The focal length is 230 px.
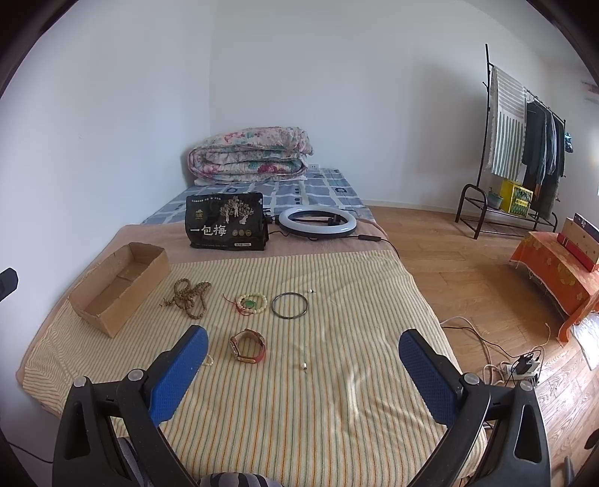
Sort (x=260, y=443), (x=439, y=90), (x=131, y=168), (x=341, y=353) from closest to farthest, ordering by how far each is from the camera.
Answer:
1. (x=260, y=443)
2. (x=341, y=353)
3. (x=131, y=168)
4. (x=439, y=90)

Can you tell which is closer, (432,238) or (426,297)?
(426,297)

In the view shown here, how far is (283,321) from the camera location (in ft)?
1.334

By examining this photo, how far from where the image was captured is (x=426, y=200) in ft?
6.071

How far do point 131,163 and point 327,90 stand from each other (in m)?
1.417

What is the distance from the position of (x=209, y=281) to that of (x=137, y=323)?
0.194 m

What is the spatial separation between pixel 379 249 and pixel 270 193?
26.34 inches

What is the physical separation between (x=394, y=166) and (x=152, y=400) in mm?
2016

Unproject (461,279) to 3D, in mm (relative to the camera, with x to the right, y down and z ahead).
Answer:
(874, 104, 1040)

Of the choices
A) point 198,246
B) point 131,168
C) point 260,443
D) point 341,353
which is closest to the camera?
point 260,443

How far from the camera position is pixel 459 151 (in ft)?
5.122

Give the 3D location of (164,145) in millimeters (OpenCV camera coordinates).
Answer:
(-727, -611, 956)

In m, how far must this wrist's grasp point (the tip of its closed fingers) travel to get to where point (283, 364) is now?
0.241

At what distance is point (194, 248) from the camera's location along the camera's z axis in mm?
625

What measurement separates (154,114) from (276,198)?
30.98 inches

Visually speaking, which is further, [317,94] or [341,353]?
[317,94]

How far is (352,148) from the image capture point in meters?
1.632

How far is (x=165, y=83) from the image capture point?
794 millimetres

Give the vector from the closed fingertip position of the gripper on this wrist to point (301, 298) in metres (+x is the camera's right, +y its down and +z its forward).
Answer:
(0.000, 0.041, 0.329)

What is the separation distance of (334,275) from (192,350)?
0.444 metres

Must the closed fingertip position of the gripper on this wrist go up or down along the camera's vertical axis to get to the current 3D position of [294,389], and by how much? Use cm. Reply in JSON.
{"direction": "down", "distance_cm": 14.9}

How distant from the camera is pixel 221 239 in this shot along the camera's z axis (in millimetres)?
612

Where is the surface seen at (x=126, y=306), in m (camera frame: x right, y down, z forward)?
(-0.360, 0.096, 0.369)

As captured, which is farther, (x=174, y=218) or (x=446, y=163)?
(x=446, y=163)

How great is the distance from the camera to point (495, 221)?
1.734 m

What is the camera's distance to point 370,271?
53.0 cm

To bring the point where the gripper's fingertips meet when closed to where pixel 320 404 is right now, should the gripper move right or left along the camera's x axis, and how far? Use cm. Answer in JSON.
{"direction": "right", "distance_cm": 2.6}
